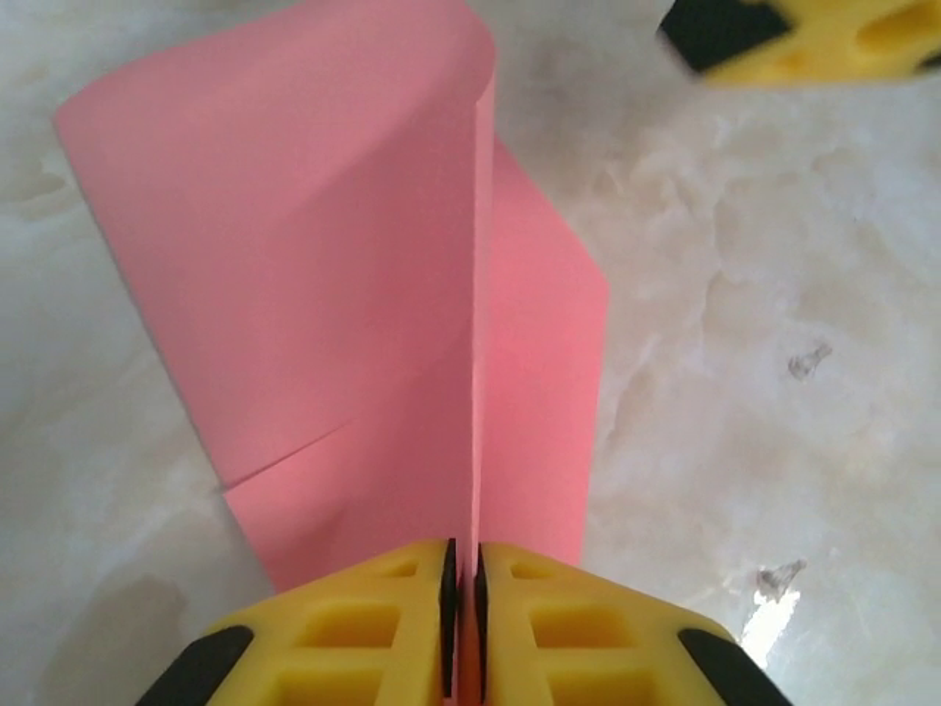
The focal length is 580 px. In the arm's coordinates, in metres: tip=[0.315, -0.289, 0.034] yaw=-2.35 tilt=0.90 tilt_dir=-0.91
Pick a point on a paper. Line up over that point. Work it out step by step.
Paper: pixel (384, 375)
Going straight down, the gripper lands at: (465, 569)
Error right in the image ≈ -0.015 m
Error up in the image ≈ 0.041 m
Image right, in the arm's axes = (cos(yaw), sin(yaw)) = (cos(-2.35), sin(-2.35)) = (-0.703, -0.711)
Image up, in the arm's axes = (-sin(yaw), cos(yaw)) = (0.711, -0.703)
Move = error right × image right + error up × image up = -0.015 × (-0.703, -0.711) + 0.041 × (0.711, -0.703) = (0.040, -0.018) m
Goal = tip + move = (0.315, -0.289) + (0.040, -0.018) = (0.355, -0.307) m
Distance to move = √(0.040² + (-0.018)²) = 0.044 m
Lined up already (within 0.02 m)? 0.044 ≥ 0.02, so no
